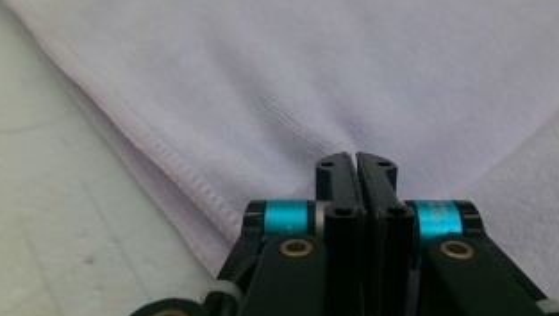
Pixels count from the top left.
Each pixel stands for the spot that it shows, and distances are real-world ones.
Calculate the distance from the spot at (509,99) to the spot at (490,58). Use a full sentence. The actual distance between the spot at (509,99) and the spot at (490,58) is close to 2.7 centimeters.
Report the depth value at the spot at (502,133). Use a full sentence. Measured from the camera, the spot at (502,133) is 12.5 centimeters away.
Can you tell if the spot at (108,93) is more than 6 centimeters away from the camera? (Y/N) Y
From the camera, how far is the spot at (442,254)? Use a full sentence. The distance from the camera to the spot at (442,254) is 6.8 centimeters.
